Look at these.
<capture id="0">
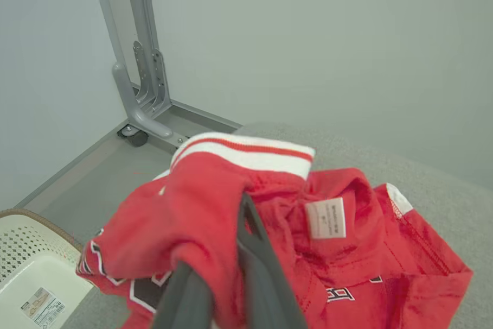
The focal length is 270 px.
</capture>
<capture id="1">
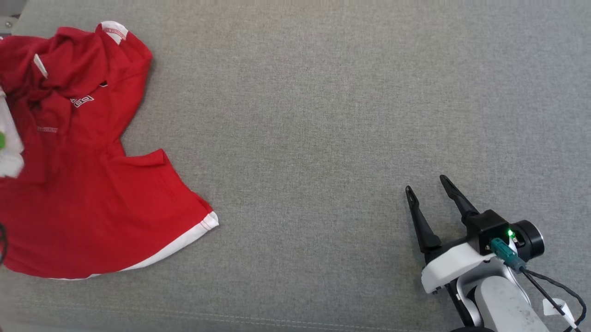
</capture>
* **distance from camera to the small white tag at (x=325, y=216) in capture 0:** 0.194 m.
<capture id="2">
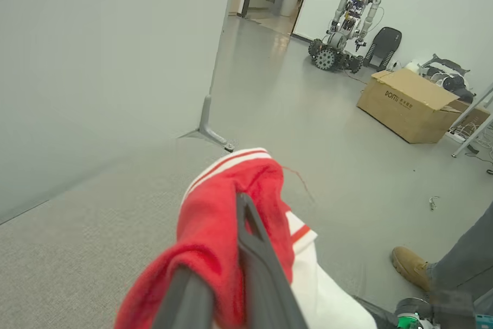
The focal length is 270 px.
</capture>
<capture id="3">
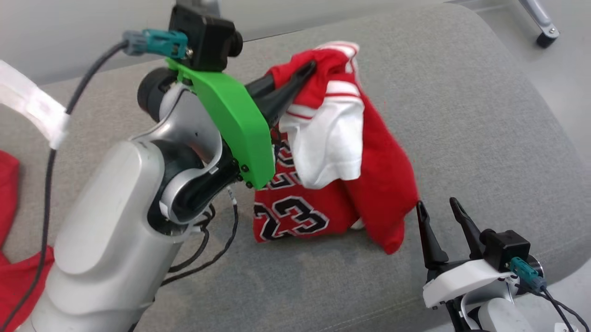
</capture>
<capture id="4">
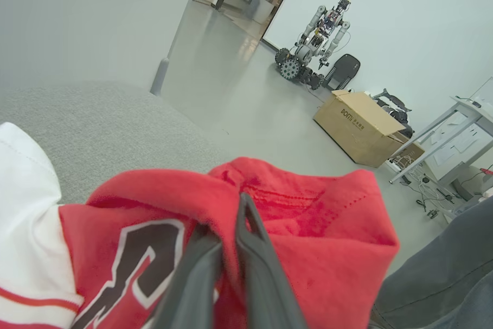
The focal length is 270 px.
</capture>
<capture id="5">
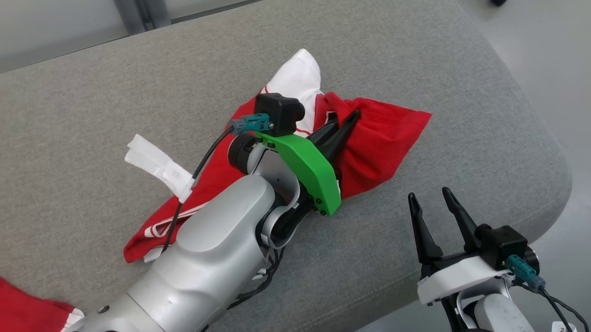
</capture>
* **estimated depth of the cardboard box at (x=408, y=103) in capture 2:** 1.863 m.
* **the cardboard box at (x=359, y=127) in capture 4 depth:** 1.968 m.
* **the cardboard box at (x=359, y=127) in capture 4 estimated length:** 0.667 m.
